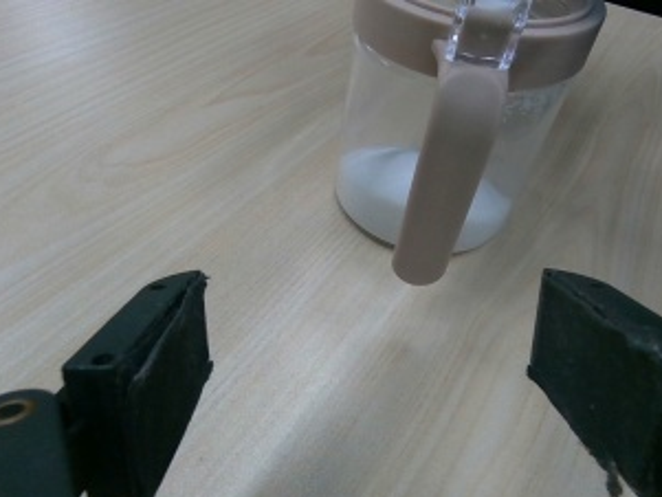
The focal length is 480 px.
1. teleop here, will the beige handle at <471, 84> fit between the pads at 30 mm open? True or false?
True
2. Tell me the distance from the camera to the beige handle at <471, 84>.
Its depth is about 118 mm.
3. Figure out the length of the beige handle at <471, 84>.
Best guess, 68 mm.
